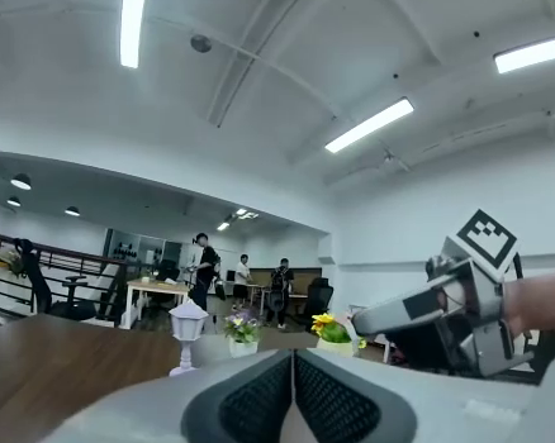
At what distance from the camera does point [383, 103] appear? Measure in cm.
Around 208.8 cm.
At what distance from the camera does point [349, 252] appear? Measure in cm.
Around 334.2 cm.
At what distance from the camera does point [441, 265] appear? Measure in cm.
Around 15.5 cm.
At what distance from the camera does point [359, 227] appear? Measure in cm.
Around 330.4 cm.
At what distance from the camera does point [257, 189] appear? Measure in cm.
Around 312.8 cm.
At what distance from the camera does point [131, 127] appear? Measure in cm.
Around 231.6 cm.
